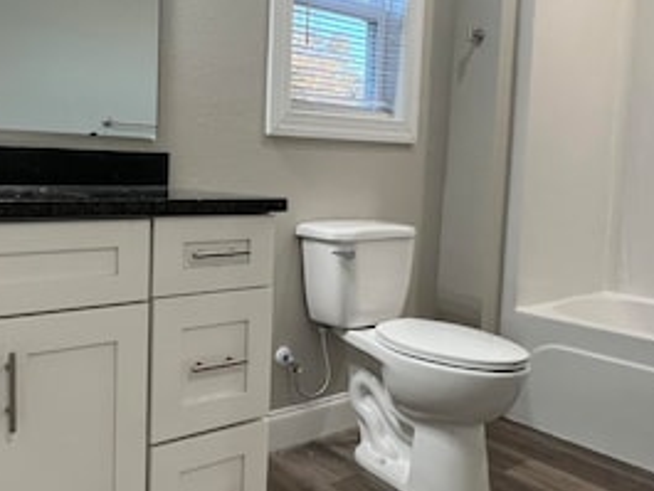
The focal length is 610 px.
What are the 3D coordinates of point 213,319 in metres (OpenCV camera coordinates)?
(-0.25, 0.15, 1.27)

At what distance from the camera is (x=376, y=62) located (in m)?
2.30

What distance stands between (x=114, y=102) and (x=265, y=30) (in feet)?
1.87

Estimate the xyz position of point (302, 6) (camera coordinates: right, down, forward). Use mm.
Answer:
(-99, -806, 2013)

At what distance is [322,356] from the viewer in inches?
87.5

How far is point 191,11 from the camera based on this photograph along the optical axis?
1703 millimetres

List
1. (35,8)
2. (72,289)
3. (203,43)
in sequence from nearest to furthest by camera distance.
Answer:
(72,289), (35,8), (203,43)

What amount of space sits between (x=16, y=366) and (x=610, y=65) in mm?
2727

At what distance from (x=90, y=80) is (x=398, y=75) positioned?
1.22 metres

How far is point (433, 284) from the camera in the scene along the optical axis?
262 centimetres

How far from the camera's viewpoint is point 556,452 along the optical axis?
2.34 metres

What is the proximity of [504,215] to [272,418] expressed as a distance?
1193 millimetres

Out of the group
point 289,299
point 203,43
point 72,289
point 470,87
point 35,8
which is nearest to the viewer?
point 72,289

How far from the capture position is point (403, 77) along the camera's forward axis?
2.34 m

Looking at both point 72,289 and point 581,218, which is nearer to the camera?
point 72,289

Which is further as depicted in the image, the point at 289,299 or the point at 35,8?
the point at 289,299

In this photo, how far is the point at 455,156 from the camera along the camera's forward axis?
99.6 inches

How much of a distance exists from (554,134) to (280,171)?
122 cm

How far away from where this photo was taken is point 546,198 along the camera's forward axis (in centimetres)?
260

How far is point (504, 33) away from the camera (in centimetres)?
240

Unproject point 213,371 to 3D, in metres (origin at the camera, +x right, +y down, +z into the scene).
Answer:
(-0.25, 0.26, 1.29)

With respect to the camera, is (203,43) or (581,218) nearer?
(203,43)

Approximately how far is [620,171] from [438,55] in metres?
1.07
